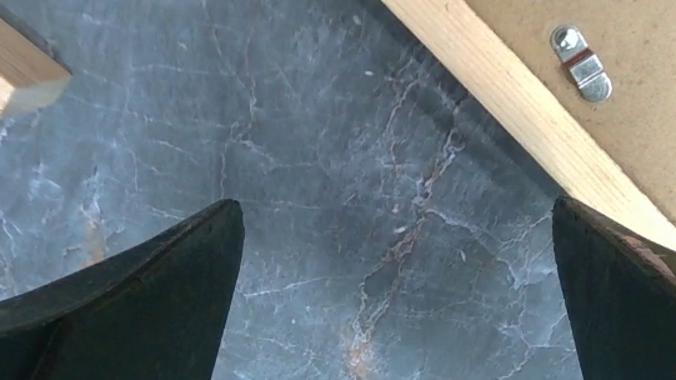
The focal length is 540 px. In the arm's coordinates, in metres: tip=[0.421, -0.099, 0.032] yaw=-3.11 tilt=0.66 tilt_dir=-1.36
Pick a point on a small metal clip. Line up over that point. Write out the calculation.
Small metal clip: at (582, 66)
Spot straight below the gripper: (404, 187)
Error right in the picture ≈ 0.049 m
Error up in the picture ≈ 0.038 m
Picture right, in the arm's axes = (cos(yaw), sin(yaw)) = (cos(-3.11), sin(-3.11)) = (-1.000, -0.032)
Picture up, in the arm's axes = (-sin(yaw), cos(yaw)) = (0.032, -1.000)
Move = error right × picture right + error up × picture up = 0.049 × (-1.000, -0.032) + 0.038 × (0.032, -1.000) = (-0.048, -0.040) m
New position = tip + move = (0.421, -0.099) + (-0.048, -0.040) = (0.373, -0.139) m
Distance to move = √((-0.048)² + (-0.040)²) = 0.062 m
Lined up to begin with (within 0.02 m)? 0.062 ≥ 0.02, so no
